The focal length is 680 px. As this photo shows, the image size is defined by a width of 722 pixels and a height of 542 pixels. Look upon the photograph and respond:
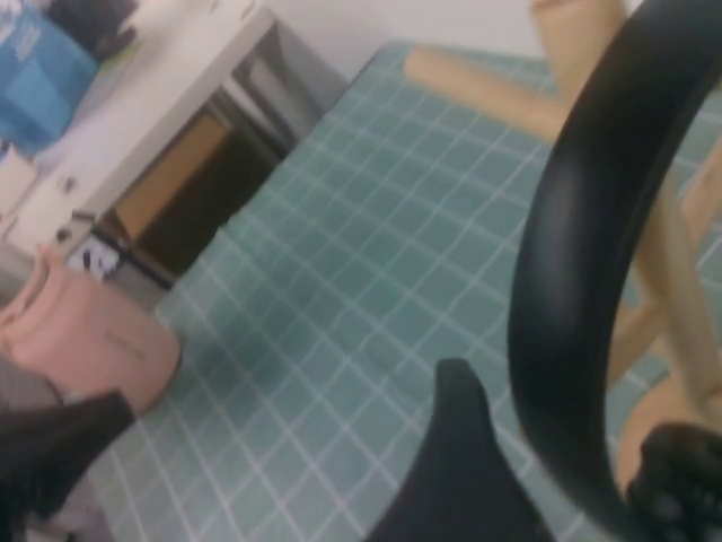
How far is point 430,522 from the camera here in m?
0.048

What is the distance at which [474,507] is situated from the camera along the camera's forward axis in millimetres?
53
